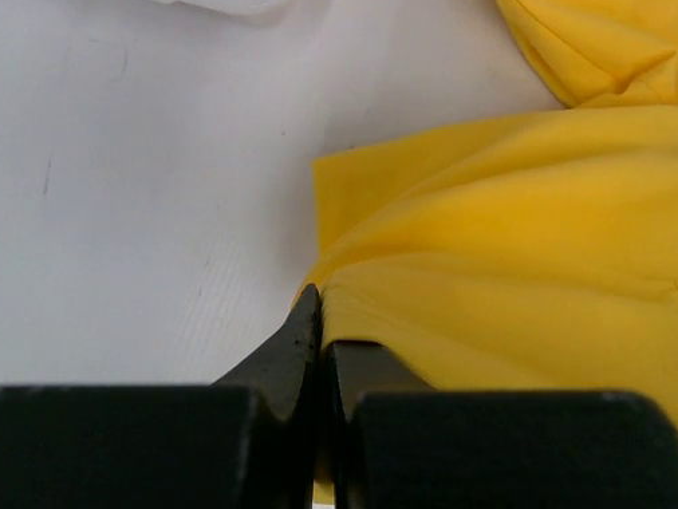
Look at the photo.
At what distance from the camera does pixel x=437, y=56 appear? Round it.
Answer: I'd estimate 13 inches.
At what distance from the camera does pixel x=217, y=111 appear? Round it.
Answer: I'd estimate 13 inches.
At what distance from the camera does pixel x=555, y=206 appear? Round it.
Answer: I'd estimate 9 inches.
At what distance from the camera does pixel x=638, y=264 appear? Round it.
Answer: I'd estimate 9 inches.
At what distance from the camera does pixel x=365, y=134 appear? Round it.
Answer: I'd estimate 13 inches.
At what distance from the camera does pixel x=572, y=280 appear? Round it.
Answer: I'd estimate 9 inches.
